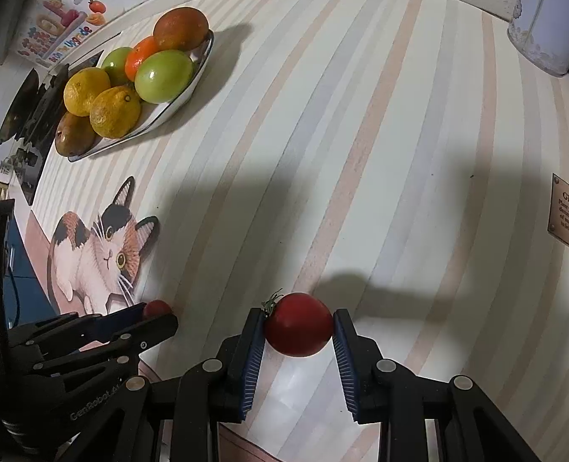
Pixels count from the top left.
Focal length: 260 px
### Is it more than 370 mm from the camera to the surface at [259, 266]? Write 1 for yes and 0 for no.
0

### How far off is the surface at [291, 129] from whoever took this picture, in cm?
18.1 cm.

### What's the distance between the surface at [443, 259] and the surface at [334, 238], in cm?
Estimated: 6.8 cm.

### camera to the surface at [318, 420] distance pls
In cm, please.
About 13.7 cm.

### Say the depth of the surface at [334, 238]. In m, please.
0.157 m or so.

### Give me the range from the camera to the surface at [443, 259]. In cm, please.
13.3 cm or so.

